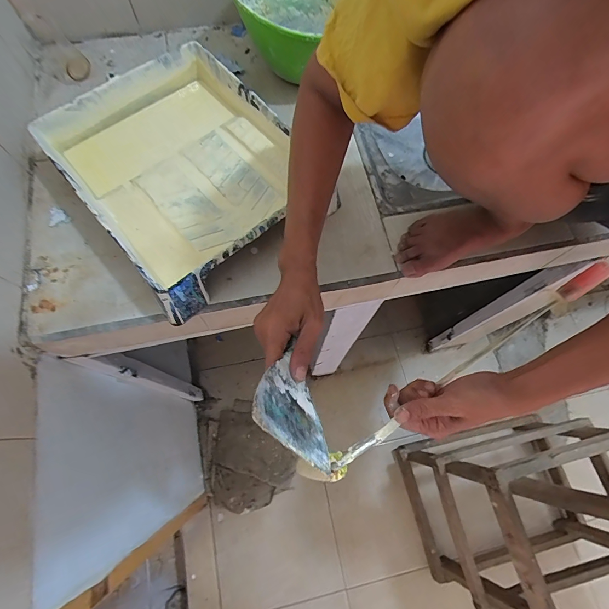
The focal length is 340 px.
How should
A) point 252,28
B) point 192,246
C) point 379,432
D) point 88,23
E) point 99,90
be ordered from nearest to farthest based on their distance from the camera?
point 379,432, point 192,246, point 99,90, point 88,23, point 252,28

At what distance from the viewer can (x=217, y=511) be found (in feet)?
3.951

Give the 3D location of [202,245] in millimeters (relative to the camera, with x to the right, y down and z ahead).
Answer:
(-142, -82, 471)

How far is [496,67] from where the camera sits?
0.534 ft

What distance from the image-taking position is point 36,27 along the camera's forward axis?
55.5 centimetres

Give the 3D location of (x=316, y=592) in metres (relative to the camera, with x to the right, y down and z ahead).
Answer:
(0.040, 0.991, 1.163)

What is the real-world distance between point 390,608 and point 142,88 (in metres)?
1.615

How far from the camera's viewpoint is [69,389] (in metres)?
0.547

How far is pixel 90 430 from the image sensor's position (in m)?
0.605

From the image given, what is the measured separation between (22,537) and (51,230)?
1.306 feet

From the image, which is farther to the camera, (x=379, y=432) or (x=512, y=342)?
(x=512, y=342)

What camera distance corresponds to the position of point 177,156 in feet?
1.719

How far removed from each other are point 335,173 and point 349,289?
174 millimetres

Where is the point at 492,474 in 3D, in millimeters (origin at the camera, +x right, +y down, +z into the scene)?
(419, 377, 753)

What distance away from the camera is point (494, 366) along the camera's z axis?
1483mm

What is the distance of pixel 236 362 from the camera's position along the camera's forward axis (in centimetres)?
141.1

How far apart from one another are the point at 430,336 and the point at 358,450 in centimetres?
131.5

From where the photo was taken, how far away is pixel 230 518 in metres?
1.205

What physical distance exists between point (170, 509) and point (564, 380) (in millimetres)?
935

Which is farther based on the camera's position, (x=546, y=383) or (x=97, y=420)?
(x=97, y=420)

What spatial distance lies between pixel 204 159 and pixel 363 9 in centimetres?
34.7

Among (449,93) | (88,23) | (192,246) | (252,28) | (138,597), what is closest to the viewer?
(449,93)

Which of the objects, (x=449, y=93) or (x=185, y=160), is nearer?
(x=449, y=93)
